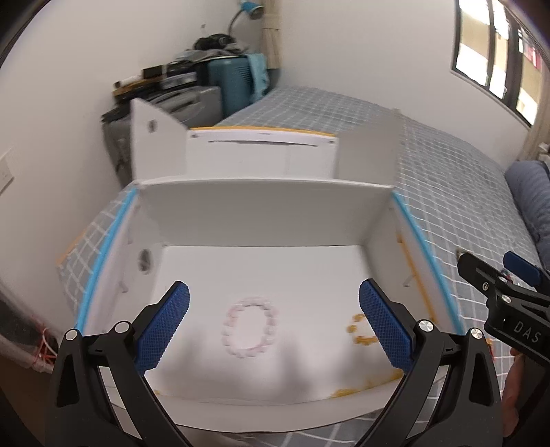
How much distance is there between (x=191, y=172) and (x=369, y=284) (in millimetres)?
433

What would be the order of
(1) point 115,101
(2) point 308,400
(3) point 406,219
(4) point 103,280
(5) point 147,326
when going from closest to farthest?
(5) point 147,326, (4) point 103,280, (2) point 308,400, (3) point 406,219, (1) point 115,101

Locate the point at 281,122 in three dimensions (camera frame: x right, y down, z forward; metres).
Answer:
(0.031, -0.397, 0.745)

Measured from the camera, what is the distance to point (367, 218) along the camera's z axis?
283mm

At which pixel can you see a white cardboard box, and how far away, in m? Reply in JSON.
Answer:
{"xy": [268, 213], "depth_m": 0.269}

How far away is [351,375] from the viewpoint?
19.2 centimetres

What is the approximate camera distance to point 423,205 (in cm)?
43.5

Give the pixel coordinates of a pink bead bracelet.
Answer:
(250, 327)

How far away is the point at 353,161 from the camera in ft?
1.236

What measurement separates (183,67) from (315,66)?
2.366ft

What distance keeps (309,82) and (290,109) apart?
1.215 ft

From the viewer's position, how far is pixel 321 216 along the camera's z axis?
10.93 inches

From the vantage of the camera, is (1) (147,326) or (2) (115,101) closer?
(1) (147,326)

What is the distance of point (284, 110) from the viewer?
32.76 inches

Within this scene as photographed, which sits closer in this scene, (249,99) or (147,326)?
(147,326)

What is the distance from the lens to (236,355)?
0.681 ft

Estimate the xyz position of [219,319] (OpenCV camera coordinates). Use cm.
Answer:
(-6.6, 11.5, 23.7)

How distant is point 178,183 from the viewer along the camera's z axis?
22.4 cm

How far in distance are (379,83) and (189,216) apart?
1.176m

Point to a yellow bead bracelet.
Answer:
(359, 332)
